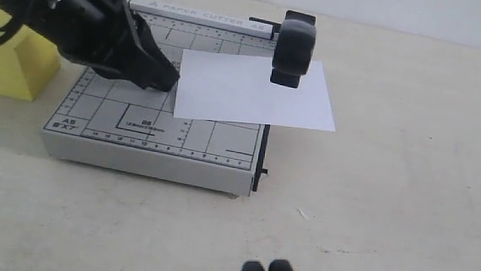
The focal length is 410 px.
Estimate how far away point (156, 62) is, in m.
0.343
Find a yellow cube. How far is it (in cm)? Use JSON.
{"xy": [29, 65], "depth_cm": 39.8}
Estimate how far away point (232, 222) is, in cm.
35.3
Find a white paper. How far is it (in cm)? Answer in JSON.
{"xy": [254, 90], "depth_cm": 41.2}
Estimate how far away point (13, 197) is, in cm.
33.8
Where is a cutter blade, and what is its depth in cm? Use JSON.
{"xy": [293, 49], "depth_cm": 26.6}
